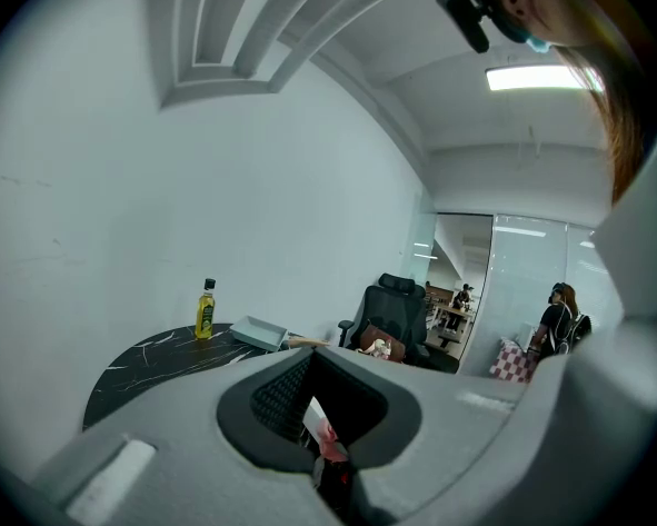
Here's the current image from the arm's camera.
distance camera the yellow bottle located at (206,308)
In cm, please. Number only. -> 45.9
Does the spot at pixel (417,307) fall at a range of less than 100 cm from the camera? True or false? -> False
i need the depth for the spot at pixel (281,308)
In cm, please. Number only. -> 104.0
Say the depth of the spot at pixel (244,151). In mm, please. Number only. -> 733
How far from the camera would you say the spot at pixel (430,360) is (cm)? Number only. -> 129.8
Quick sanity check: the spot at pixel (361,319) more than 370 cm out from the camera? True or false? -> False
